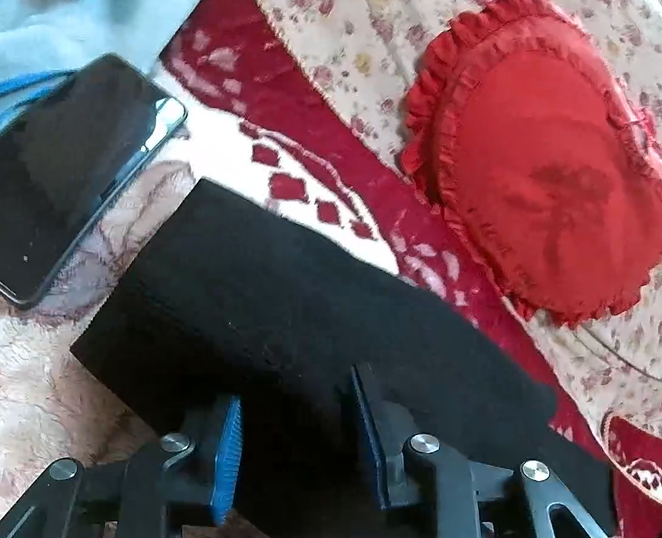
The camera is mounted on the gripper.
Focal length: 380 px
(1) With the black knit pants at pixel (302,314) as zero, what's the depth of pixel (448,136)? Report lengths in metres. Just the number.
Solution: 0.232
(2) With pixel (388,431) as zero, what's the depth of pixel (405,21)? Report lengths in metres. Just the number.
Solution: 0.315
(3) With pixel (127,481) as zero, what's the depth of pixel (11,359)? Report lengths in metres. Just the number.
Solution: 0.053
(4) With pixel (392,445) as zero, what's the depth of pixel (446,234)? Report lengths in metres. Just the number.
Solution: 0.260
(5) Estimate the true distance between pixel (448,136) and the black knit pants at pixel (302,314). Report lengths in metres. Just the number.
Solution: 0.316
